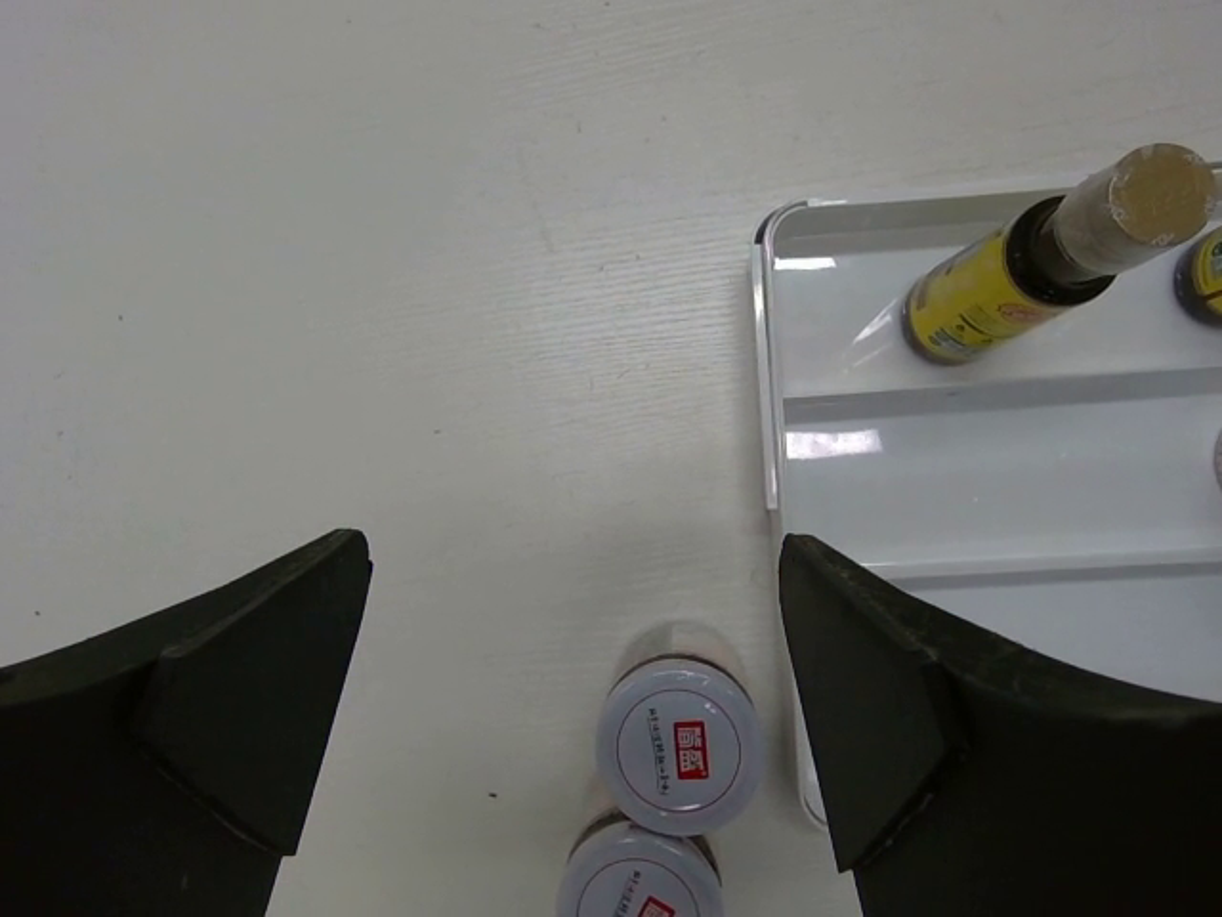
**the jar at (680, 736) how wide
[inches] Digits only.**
2.3

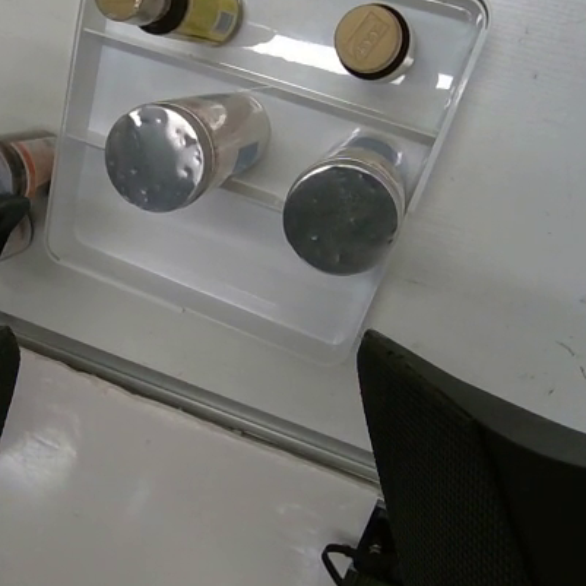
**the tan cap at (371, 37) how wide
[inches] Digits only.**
1.2

